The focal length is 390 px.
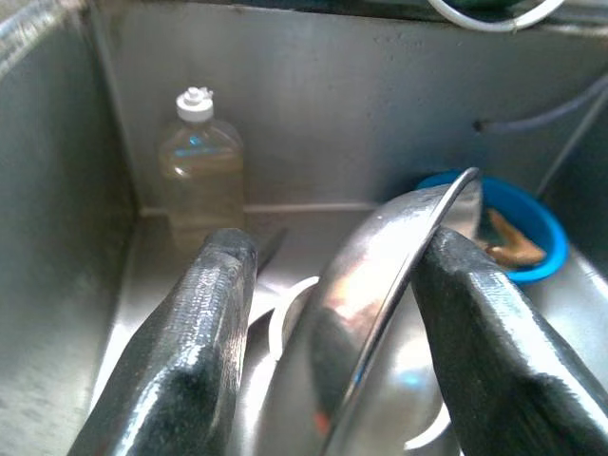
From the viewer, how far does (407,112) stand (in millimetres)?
383

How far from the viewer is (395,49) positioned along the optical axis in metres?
0.338

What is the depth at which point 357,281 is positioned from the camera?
0.283 feet

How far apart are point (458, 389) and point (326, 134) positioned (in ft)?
1.108

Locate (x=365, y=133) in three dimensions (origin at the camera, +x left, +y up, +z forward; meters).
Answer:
(-0.060, 0.096, 0.391)

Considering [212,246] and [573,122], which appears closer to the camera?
[212,246]

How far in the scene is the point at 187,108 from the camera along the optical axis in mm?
295

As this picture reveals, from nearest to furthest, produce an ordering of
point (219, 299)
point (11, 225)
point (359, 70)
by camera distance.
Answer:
point (219, 299) < point (11, 225) < point (359, 70)

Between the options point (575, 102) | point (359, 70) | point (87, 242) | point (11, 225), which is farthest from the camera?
point (575, 102)

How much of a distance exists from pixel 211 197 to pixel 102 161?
0.095 meters

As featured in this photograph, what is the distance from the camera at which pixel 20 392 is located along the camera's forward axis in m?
0.185

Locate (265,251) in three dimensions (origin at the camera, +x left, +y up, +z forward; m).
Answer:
(0.044, -0.027, 0.397)

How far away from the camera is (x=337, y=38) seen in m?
0.323

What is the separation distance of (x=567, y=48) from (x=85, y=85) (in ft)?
1.412

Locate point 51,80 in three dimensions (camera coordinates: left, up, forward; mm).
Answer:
(155, 88, 227)

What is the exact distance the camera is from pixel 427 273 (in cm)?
8.6

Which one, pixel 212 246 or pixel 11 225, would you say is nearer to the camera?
pixel 212 246

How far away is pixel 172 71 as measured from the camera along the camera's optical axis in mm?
320

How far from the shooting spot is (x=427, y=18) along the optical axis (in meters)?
0.326

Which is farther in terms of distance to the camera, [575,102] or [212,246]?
[575,102]

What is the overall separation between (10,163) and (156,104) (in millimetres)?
171

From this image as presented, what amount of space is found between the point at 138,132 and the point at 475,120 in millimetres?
342

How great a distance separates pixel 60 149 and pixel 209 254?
211 mm
